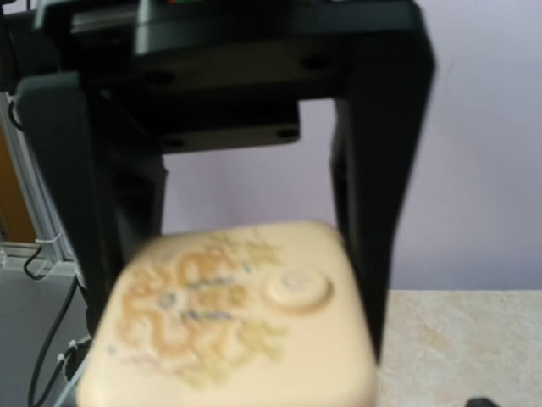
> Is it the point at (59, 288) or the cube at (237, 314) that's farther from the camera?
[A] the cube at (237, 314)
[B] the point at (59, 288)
B
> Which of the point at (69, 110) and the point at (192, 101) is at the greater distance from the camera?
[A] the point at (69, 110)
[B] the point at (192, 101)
B
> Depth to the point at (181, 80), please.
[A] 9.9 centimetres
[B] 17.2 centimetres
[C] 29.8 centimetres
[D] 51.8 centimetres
A
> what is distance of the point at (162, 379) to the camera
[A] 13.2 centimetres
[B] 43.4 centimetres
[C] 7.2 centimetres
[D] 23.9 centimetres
C
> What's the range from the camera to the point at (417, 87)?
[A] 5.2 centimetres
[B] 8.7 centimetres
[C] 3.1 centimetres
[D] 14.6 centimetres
B
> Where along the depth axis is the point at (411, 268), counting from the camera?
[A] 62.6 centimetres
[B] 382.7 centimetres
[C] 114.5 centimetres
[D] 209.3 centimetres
A
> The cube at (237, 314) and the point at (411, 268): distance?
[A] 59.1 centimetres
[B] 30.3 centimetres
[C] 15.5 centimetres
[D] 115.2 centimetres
A
